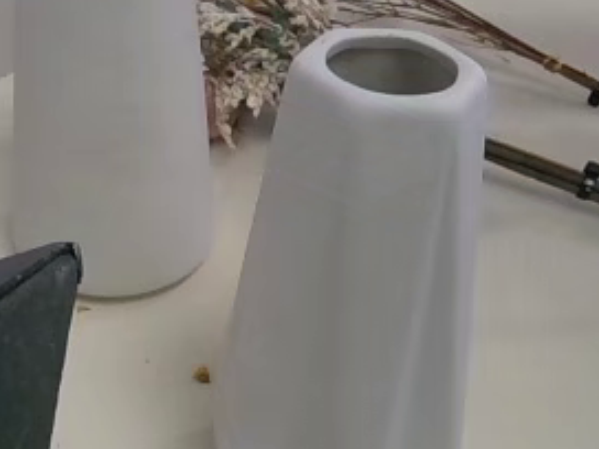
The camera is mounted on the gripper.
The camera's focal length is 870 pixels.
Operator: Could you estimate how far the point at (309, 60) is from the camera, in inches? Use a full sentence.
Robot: From where the picture was taken, the point at (309, 60) is about 7.1 inches away.
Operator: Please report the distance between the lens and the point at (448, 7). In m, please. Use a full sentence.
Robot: The camera is separated from the point at (448, 7) by 0.511 metres.
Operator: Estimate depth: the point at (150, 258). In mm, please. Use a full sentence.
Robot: Measured from the camera, the point at (150, 258) is 307 millimetres away.
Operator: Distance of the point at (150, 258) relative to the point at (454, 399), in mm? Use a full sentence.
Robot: The direct distance between the point at (454, 399) and the point at (150, 258) works out to 131 millimetres.
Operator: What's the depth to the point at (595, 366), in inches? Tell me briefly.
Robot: The depth of the point at (595, 366) is 12.3 inches.
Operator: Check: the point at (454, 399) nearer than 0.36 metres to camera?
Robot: yes
